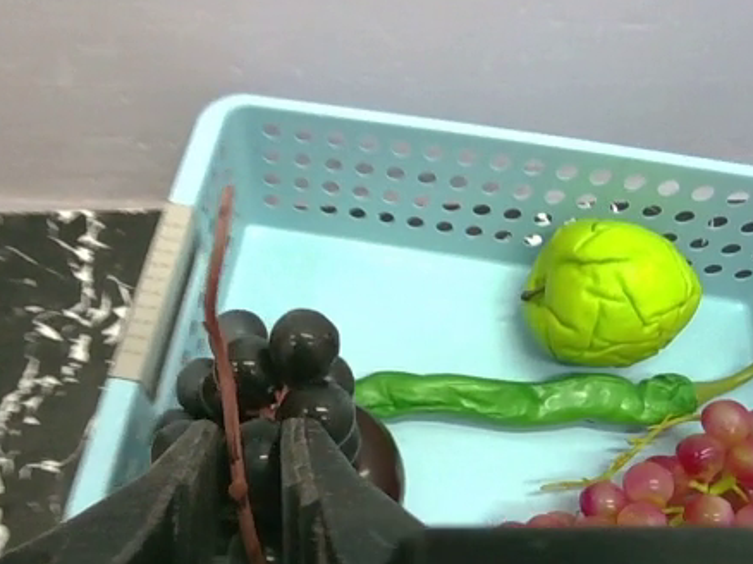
Tell me how wide the bumpy lime-green ball @ (609, 289) is. Reply in plain English. Best guess: 2.6 inches.
How far does the light-blue basket @ (403, 227) lie from the point of view of this shot? Reply in plain English. I'd say 13.6 inches.
The light-blue basket @ (403, 227) from the bumpy lime-green ball @ (609, 289), distance? Reply in plain English. About 4.2 inches apart.
